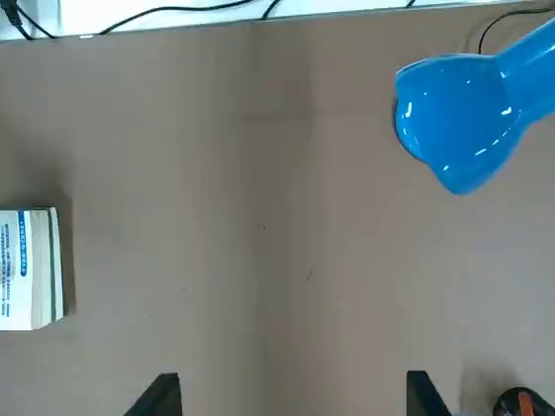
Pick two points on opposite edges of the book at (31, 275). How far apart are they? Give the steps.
Actual size ≈ 16.8 cm
Opposite edges: (31, 209), (31, 329)
Size in pixels = 329 - 209 = 120 px
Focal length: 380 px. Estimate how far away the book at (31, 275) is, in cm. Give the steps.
Distance = focal length · actual size / size in pixels = 380 · 16.8 / 120 = 53.2 cm
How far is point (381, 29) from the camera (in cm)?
55.6
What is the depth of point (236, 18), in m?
0.559
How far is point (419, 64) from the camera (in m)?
0.272
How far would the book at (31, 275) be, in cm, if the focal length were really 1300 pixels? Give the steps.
Distance = focal length · actual size / size in pixels = 1300 · 16.8 / 120 = 182.0 cm
